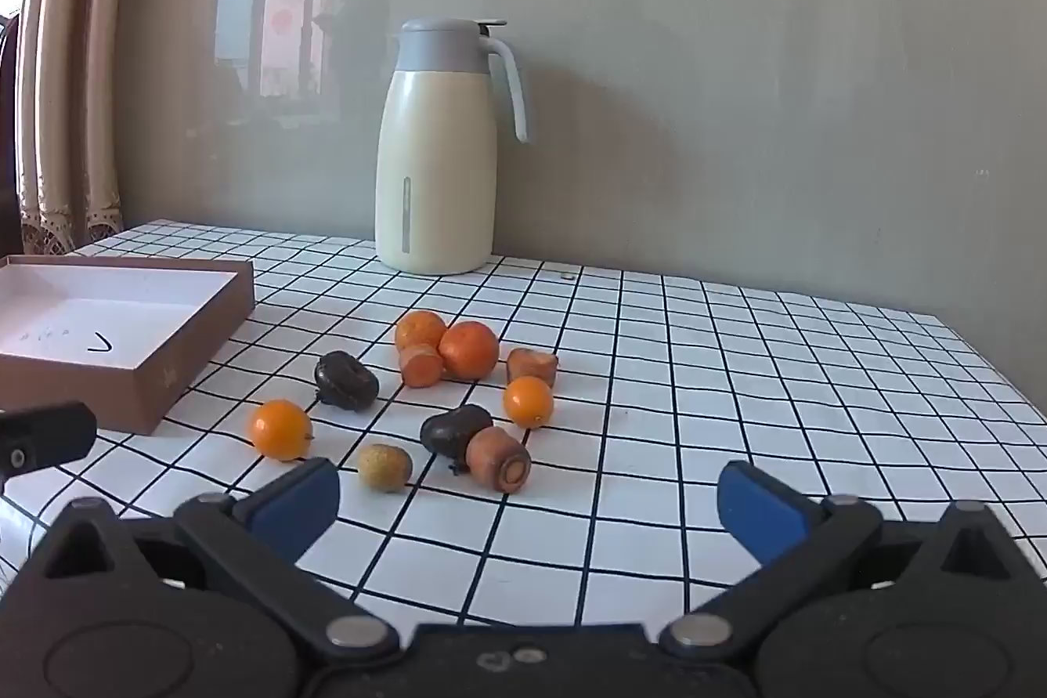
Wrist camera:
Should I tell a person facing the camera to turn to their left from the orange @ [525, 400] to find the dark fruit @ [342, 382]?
no
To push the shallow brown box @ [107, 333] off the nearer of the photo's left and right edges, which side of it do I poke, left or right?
right
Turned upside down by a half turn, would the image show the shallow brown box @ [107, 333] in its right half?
yes
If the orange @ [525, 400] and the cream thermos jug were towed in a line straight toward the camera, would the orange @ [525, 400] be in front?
yes
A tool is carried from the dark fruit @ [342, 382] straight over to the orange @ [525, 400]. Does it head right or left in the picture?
right
